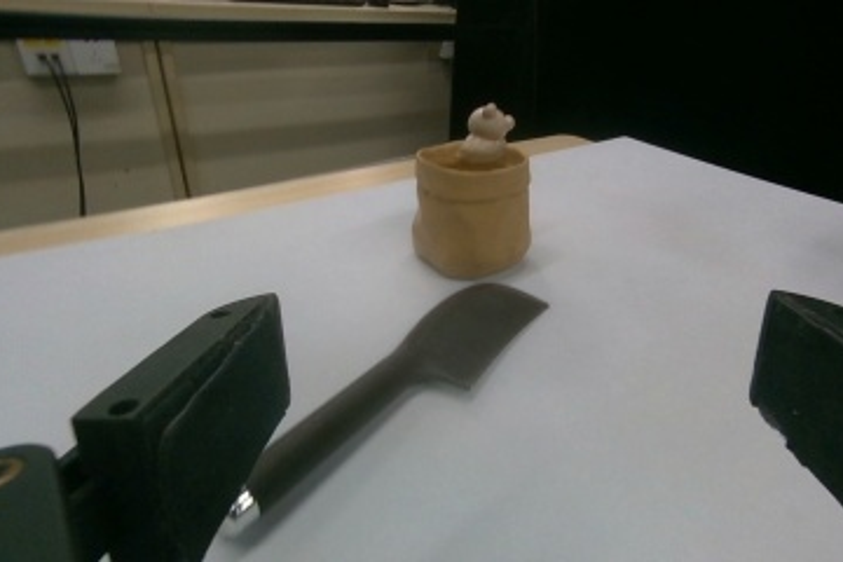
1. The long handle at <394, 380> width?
1.8 centimeters
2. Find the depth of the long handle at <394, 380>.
24.6 centimeters
